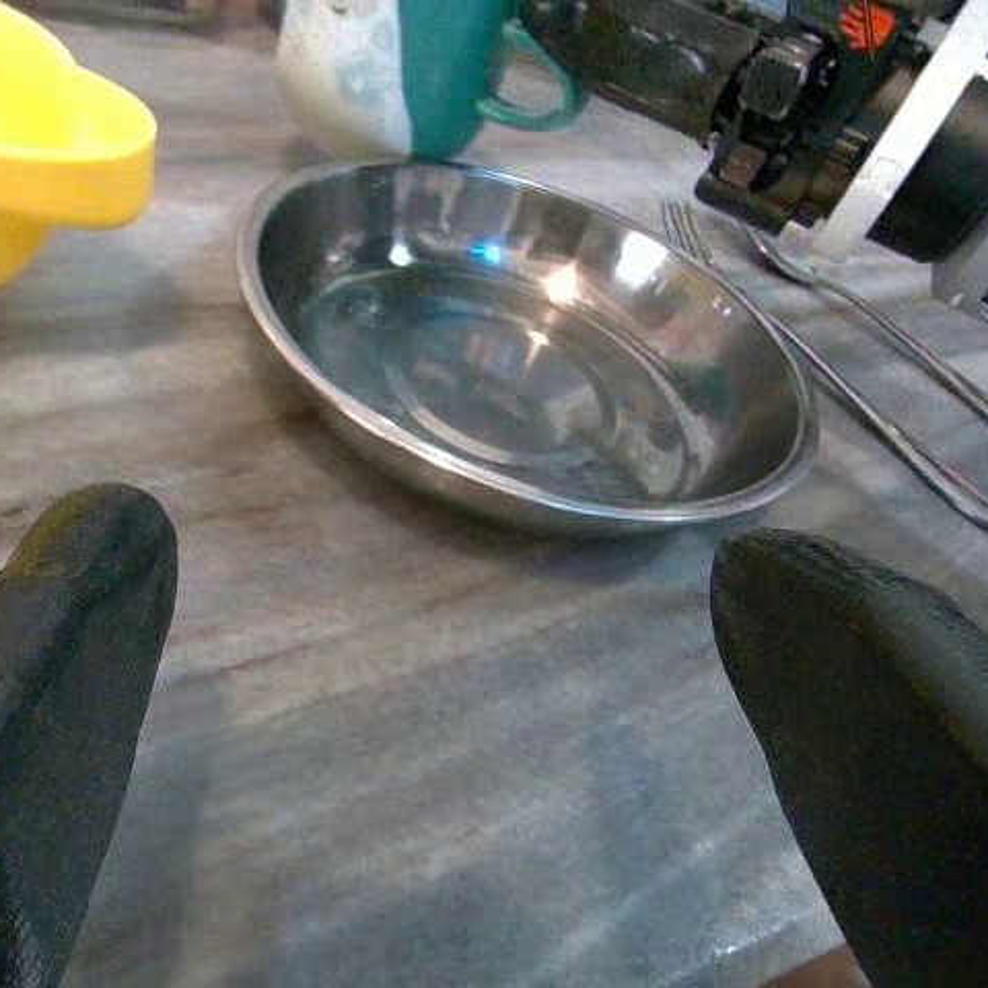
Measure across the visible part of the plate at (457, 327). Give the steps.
True size ≈ 15.2 cm
Edge pixels: (239, 242), (805, 464)
Apparent size = √((805 - 239)² + (464 - 242)²) = 608 px
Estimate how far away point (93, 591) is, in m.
0.07
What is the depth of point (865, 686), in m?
0.07
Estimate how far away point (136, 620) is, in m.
0.09
